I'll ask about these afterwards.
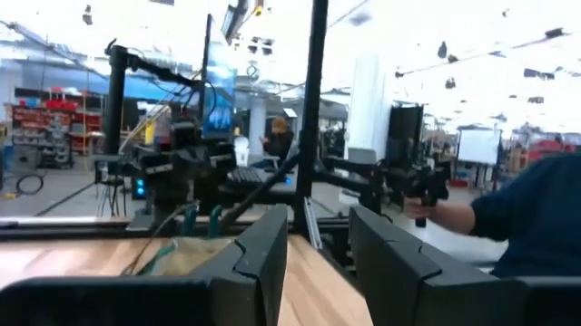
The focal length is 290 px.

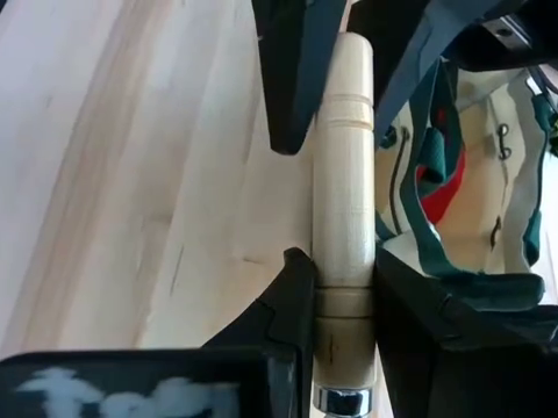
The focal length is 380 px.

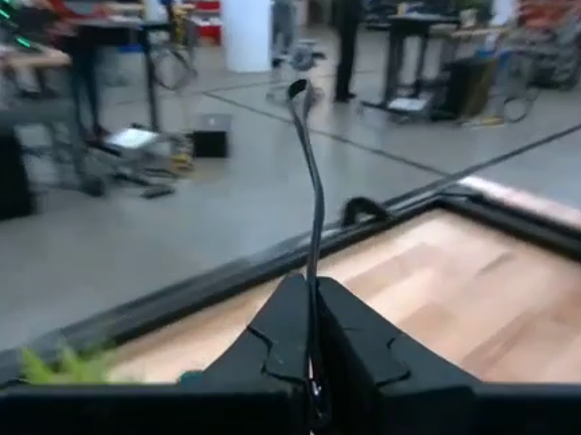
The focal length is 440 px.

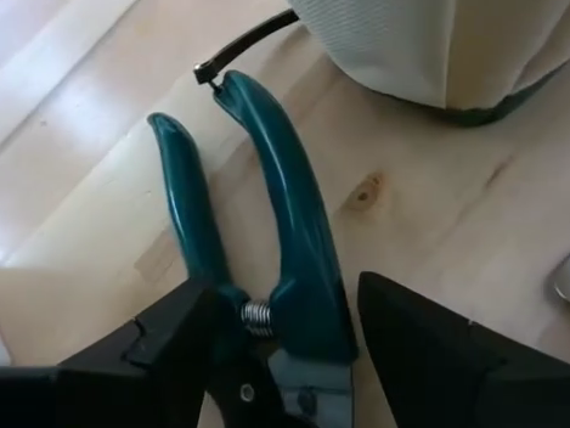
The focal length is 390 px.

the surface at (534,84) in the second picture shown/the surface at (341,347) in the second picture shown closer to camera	the surface at (341,347) in the second picture shown
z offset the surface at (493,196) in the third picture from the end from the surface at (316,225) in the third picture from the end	0.16 m
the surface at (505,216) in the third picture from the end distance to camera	0.23 m
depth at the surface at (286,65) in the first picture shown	3.89 m
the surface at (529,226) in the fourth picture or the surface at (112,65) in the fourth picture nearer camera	the surface at (529,226) in the fourth picture
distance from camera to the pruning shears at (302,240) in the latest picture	0.10 m
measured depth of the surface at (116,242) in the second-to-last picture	2.23 m
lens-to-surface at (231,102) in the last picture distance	0.11 m
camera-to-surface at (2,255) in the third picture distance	2.09 m
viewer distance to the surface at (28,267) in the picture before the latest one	2.02 m
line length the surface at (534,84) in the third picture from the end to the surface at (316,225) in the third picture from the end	0.24 m
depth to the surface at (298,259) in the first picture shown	0.50 m
